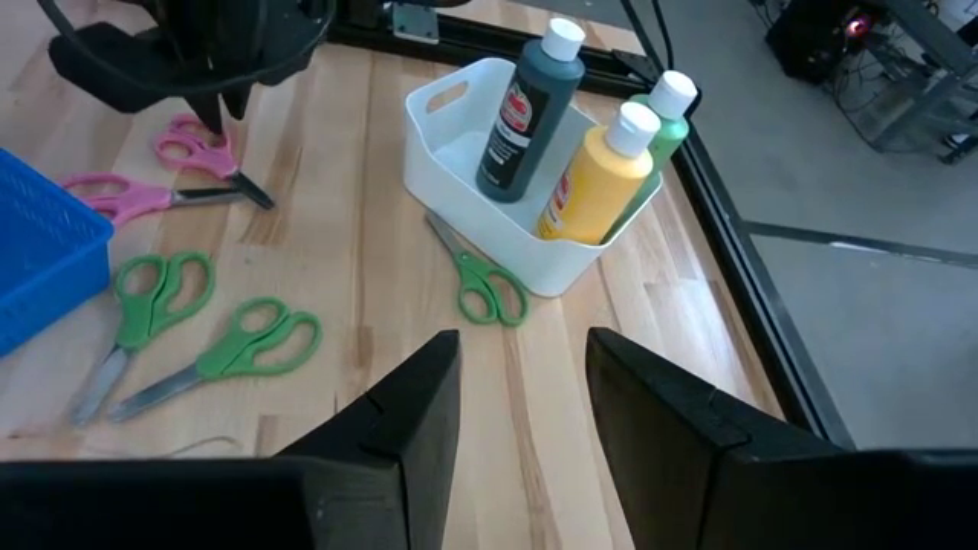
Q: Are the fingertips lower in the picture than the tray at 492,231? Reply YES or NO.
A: YES
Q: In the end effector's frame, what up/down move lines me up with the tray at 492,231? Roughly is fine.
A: down by 0.05 m
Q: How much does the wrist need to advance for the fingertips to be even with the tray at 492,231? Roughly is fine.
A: about 0.29 m
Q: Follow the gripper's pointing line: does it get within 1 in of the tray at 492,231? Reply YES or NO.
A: NO
